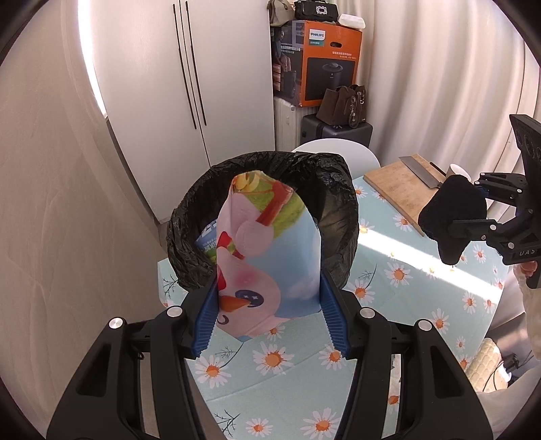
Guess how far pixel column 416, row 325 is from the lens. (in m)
0.060 metres.

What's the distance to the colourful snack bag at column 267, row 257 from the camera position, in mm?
84 millimetres.

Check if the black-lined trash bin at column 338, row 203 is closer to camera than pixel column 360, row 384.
No.

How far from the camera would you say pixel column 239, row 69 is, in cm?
95.5 centimetres.

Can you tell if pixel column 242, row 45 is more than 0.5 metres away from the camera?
Yes.

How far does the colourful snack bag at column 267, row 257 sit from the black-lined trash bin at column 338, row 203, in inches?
9.4 inches.

